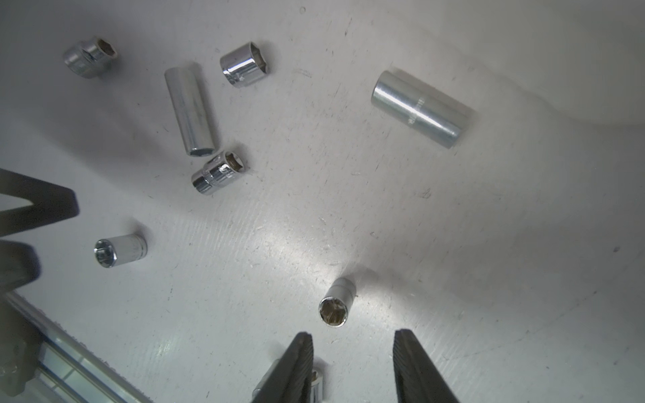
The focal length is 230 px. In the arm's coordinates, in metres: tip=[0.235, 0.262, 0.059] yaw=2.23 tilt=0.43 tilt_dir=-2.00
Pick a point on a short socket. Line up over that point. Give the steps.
Short socket: at (334, 306)
Going straight down, the gripper lands at: (352, 301)
Error right in the image ≈ -0.009 m
Error up in the image ≈ -0.002 m
Image right, in the arm's axes = (cos(yaw), sin(yaw)) = (cos(2.23), sin(2.23)) = (-0.612, 0.790)
Image up, in the arm's axes = (-sin(yaw), cos(yaw)) = (-0.790, -0.612)
Move = error right × image right + error up × image up = -0.009 × (-0.612, 0.790) + (-0.002) × (-0.790, -0.612) = (0.007, -0.006) m
Target = tip + move = (0.235, 0.262) + (0.007, -0.006) = (0.242, 0.256) m
Length of the move = √(0.007² + (-0.006)²) = 0.009 m
Lined up before moving (within 0.02 m)? 0.009 < 0.02, so yes
